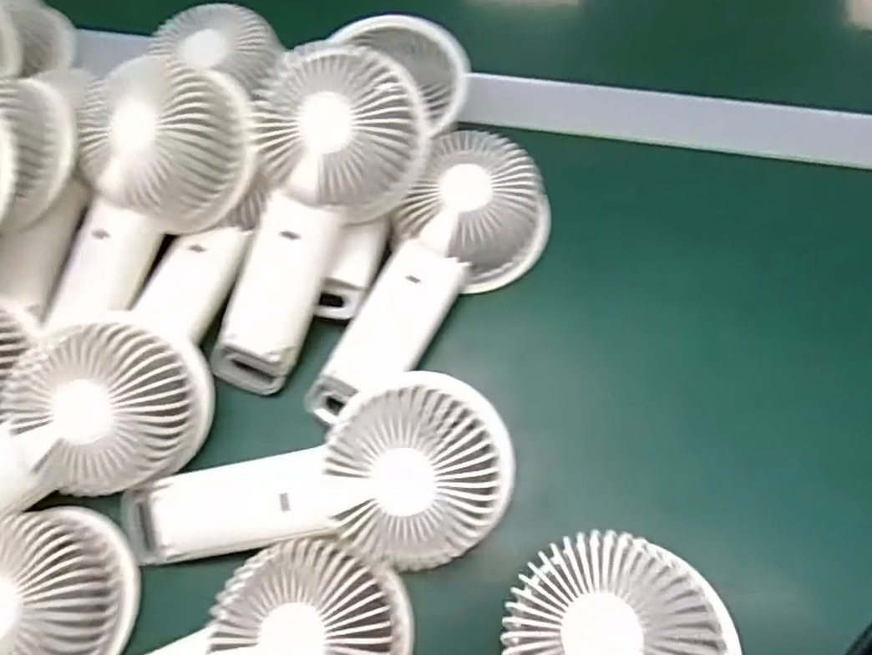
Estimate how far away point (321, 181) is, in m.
0.303
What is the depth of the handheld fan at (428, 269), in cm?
34.2
